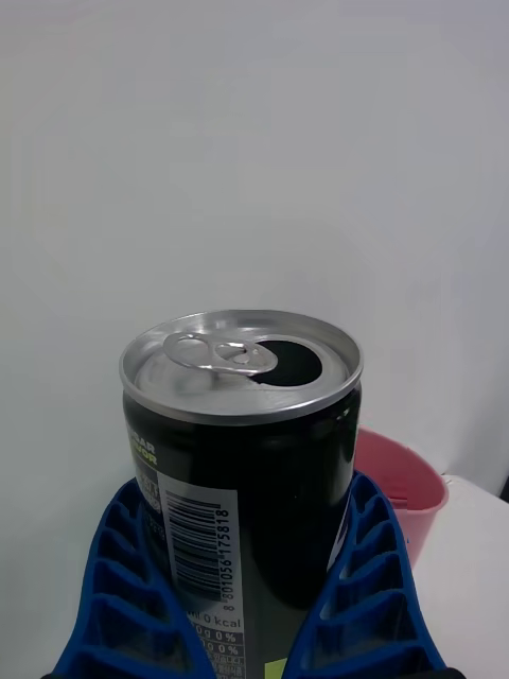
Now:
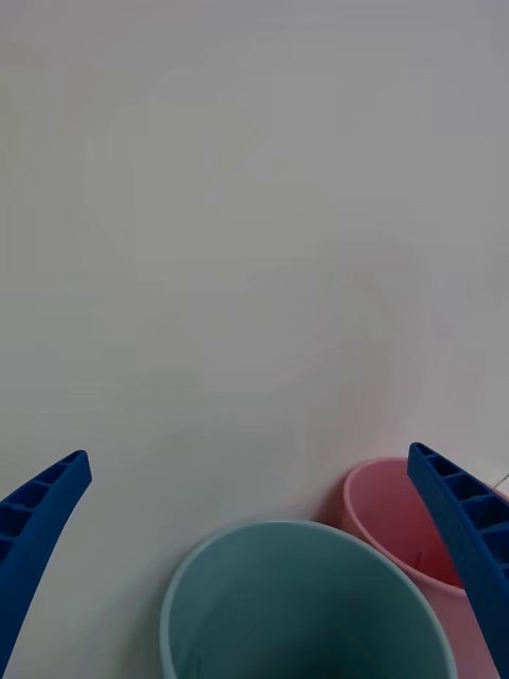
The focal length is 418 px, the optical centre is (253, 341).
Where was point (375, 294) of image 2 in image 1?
[329, 281]
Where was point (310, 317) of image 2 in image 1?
[276, 289]
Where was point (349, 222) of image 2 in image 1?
[312, 221]
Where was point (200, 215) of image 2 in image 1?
[205, 199]
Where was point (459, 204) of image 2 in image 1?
[402, 222]
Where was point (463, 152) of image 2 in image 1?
[406, 182]
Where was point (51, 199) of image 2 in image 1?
[112, 173]
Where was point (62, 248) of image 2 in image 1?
[113, 206]
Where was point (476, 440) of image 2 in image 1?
[412, 428]
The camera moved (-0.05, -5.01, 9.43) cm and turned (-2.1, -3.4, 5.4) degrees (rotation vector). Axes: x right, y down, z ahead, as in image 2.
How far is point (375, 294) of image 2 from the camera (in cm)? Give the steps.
Match in image 1: (329, 281)
Lens distortion: small
Corrected for the turn = (329, 281) rotated by (2.1, 3.4, -5.4) degrees = (349, 256)
Disparity in y = 256 − 294 = -38 px
Pixels from centre = 256 − 341 = -85 px
Depth = (focal length × move down − pixels from centre × move ahead) / disparity = (418 × (-5.01) − (-85) × 9.43) / (-38) = (-2094.18 − (-801.55)) / (-38) = -1292.63 / (-38) = 34.0 cm
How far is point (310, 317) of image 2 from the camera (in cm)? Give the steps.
Match in image 1: (276, 289)
Lens distortion: small
Corrected for the turn = (276, 289) rotated by (2.1, 3.4, -5.4) degrees = (295, 270)
Disparity in y = 270 − 317 = -47 px
Pixels from centre = 270 − 341 = -71 px
Depth = (focal length × move down − pixels from centre × move ahead) / disparity = (418 × (-5.01) − (-71) × 9.43) / (-47) = (-2094.18 − (-669.53)) / (-47) = -1424.65 / (-47) = 30.3 cm
